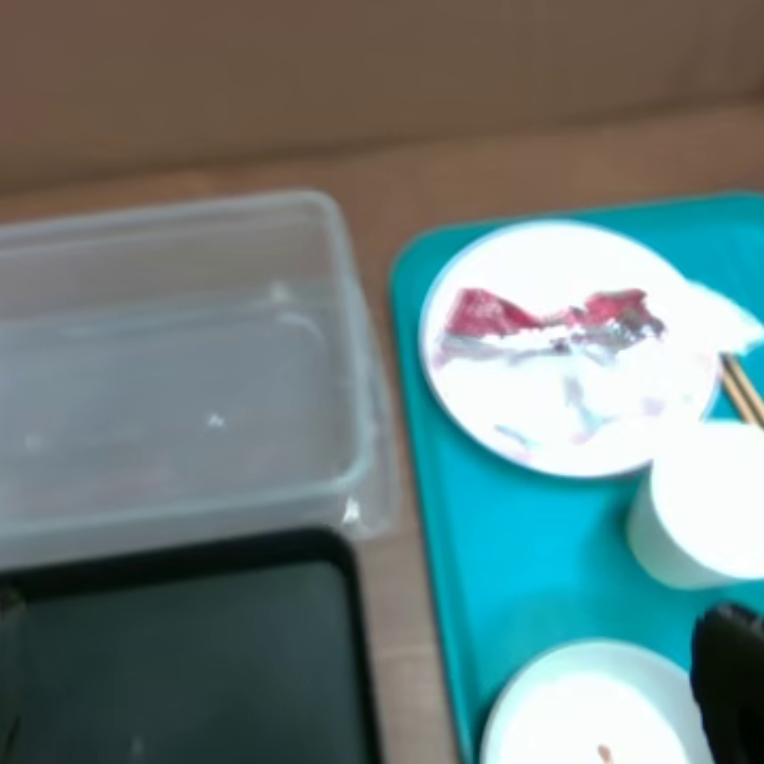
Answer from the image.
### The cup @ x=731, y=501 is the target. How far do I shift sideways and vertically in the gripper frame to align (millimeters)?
The sideways and vertical offset from the gripper's axis to the cup @ x=731, y=501 is 181 millimeters to the right and 130 millimeters down.

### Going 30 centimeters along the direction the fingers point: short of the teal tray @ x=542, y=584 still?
no

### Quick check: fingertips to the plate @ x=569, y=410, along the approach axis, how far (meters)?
Roughly 0.312 meters ahead of the tips.

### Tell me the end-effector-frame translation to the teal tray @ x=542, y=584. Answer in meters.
You'd move 0.101 meters to the right, 0.205 meters down and 0.234 meters forward.

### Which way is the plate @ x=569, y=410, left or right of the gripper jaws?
Pretty sure it's right.

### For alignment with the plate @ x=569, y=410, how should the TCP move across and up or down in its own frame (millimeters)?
To line the gripper up with the plate @ x=569, y=410 in its own frame, it should move 128 millimeters to the right and 134 millimeters down.

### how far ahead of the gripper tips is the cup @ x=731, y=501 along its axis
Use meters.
0.209 meters or so.

